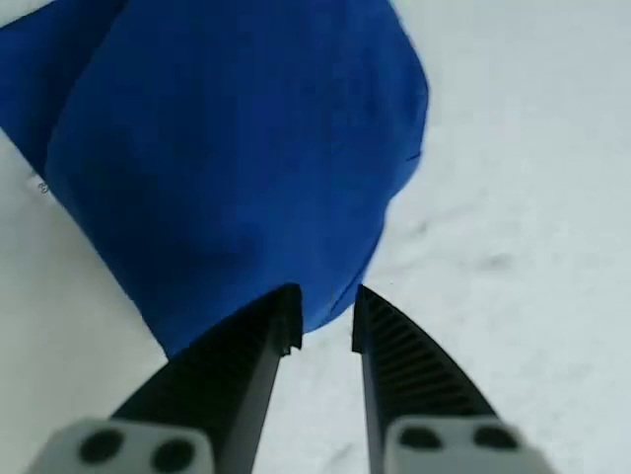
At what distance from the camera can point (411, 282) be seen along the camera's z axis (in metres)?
0.210

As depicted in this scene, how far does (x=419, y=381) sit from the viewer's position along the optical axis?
9.3cm

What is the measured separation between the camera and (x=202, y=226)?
0.192m

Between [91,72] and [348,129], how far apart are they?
0.108 meters

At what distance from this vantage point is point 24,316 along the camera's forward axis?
7.50 inches

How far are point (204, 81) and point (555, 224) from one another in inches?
6.86

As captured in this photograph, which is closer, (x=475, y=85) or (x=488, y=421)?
(x=488, y=421)

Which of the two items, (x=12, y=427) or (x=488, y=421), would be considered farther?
(x=12, y=427)

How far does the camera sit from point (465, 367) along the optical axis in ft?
0.718

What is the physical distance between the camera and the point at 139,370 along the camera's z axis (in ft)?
0.654

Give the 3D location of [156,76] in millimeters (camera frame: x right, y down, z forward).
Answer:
(-70, -66, 184)

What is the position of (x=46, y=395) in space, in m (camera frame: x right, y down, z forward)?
(-0.122, 0.070, 0.196)

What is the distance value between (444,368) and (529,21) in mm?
179

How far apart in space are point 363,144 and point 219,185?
0.065m

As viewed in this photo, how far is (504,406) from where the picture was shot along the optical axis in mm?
224

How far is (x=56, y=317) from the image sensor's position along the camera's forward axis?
192 mm

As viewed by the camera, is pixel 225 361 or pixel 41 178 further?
pixel 41 178

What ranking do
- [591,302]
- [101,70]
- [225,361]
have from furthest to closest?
[591,302], [101,70], [225,361]

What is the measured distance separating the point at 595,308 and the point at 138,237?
8.66 inches

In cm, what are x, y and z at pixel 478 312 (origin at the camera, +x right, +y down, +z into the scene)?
(7.4, 3.6, 21.6)

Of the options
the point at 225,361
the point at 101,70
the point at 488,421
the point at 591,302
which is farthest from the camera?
the point at 591,302

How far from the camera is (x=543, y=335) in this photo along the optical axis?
0.221 metres

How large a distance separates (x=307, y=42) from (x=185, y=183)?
0.257 ft
